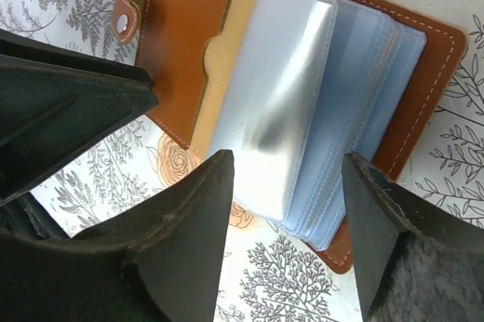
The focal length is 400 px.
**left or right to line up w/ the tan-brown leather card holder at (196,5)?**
The answer is left.

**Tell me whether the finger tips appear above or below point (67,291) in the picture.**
In the picture, the finger tips are above point (67,291).

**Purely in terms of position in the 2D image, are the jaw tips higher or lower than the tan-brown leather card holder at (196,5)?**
The jaw tips are lower in the 2D image.

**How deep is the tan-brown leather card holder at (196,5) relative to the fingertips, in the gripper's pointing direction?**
Around 8.1cm to go.

